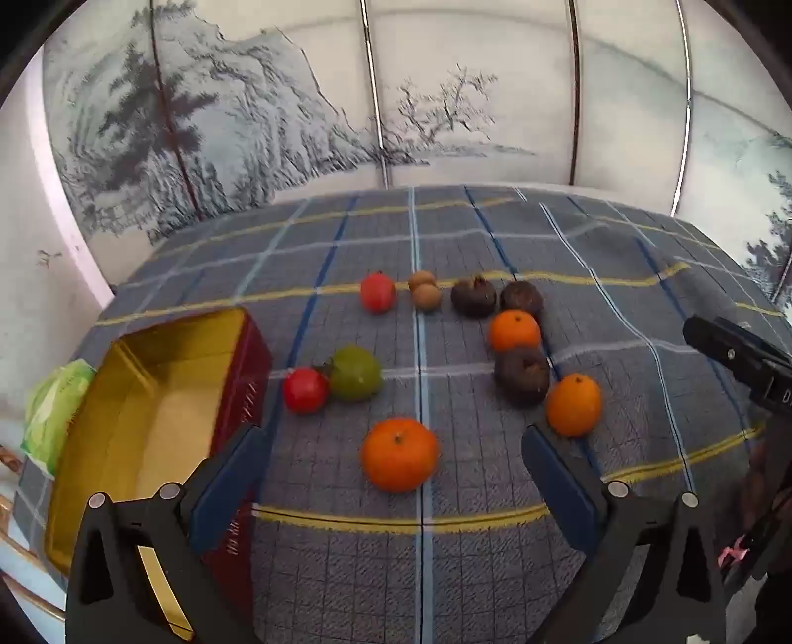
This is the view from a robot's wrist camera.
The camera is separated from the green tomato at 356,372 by 8.4in.
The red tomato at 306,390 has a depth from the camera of 8.3in.
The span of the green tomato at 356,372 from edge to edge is 1.5in.
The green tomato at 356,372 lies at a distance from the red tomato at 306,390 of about 1.5in.
